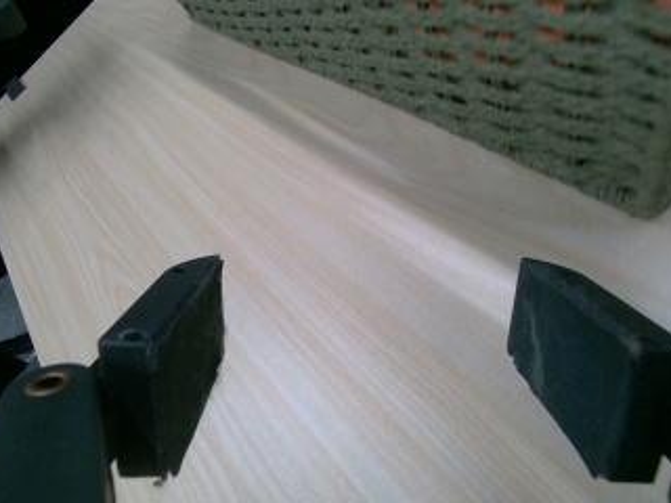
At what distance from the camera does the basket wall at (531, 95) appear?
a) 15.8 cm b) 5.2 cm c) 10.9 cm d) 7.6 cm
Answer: a
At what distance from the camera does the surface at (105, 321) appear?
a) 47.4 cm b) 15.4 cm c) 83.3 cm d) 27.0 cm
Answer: d
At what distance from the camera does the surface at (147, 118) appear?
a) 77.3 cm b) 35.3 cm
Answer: b
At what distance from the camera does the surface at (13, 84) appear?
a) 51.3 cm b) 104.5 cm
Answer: a
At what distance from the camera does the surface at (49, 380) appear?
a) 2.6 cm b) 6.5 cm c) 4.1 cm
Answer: b
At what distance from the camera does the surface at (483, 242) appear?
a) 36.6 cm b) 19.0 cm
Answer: b
